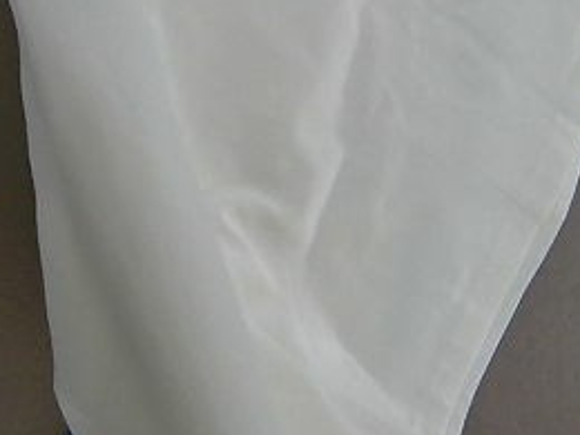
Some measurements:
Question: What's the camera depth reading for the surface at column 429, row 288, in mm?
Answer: 453

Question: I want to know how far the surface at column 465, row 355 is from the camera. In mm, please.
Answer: 471

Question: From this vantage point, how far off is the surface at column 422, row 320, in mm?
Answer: 453

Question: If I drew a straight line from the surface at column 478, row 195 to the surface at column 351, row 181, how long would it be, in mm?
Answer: 72

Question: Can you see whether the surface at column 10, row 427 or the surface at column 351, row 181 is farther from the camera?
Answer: surface at column 351, row 181

